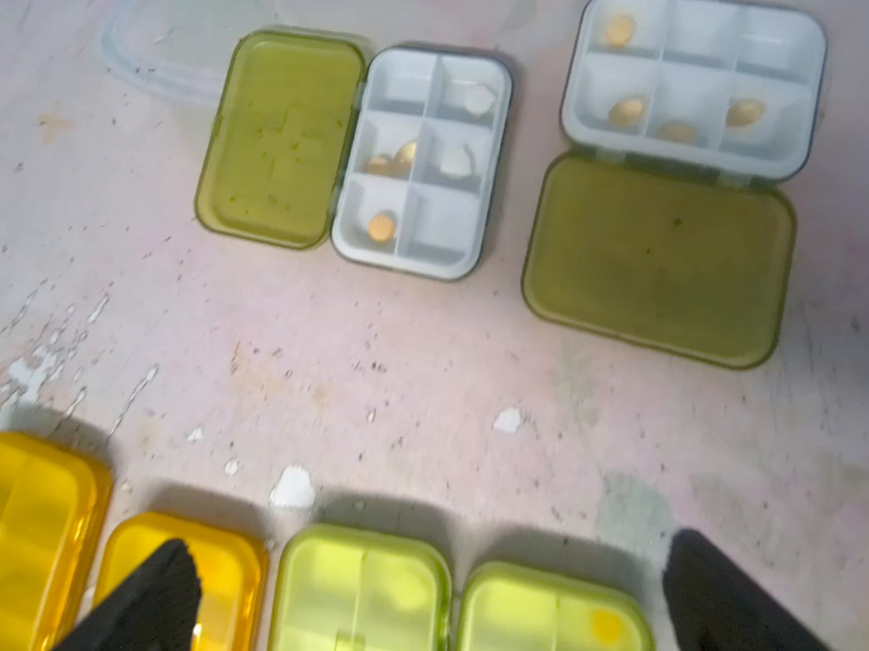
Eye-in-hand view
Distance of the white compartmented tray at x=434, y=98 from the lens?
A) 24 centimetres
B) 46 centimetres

A

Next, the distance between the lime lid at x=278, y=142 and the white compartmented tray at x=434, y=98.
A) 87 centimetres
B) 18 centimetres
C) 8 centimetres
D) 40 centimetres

C

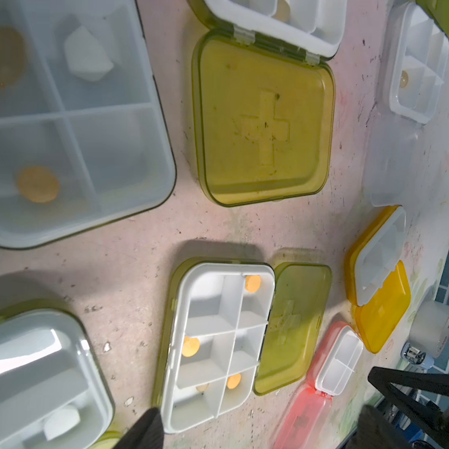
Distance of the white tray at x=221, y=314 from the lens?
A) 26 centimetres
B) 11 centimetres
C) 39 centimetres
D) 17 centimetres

D

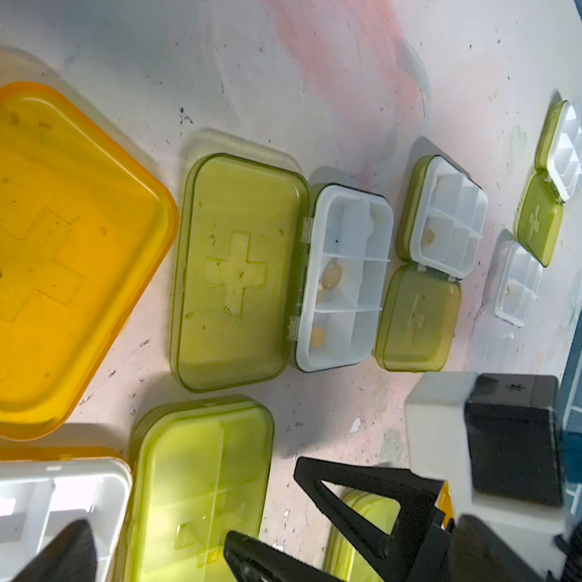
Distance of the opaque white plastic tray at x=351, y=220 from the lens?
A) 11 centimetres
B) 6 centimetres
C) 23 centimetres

C

